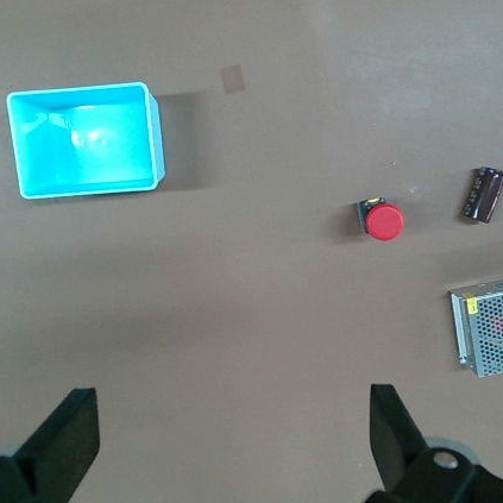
> how far is the hand from the button @ (382,220) at the finger tips
346 mm
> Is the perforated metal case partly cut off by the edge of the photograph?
Yes, it is.
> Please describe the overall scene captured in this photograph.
The photograph shows a plain greyish-brown surface viewed from above, with a light blue bin at the upper left. On the right are a component with a round red top, a dark cylindrical component and a perforated metal case that is partly out of view. Two black gripper fingers are visible along the bottom edge.
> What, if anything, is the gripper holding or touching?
The gripper is not holding or touching any object.
